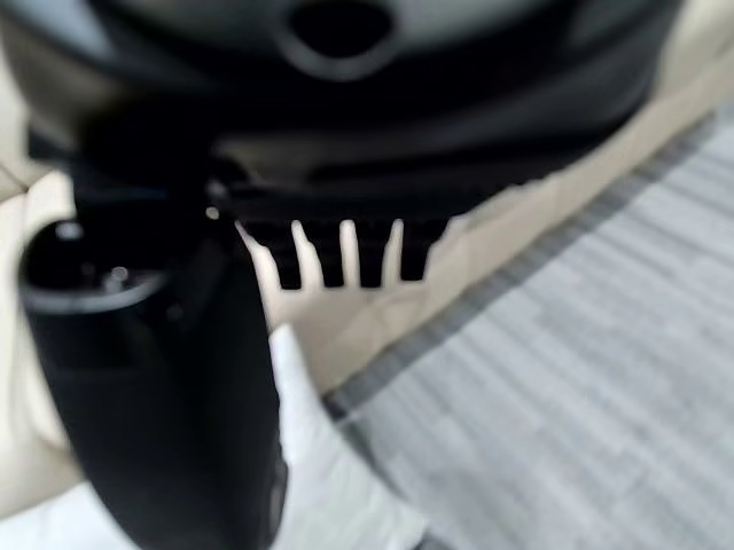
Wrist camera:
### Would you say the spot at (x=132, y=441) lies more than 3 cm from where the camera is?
yep

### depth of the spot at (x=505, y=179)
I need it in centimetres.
The spot at (x=505, y=179) sits about 6.0 cm away.

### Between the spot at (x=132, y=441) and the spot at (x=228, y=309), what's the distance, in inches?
Roughly 1.2 in.

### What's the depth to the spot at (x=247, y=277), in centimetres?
Somewhere near 7.6 cm.

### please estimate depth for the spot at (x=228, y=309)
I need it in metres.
Around 0.071 m.

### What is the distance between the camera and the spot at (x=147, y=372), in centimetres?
That's 6.0 cm.

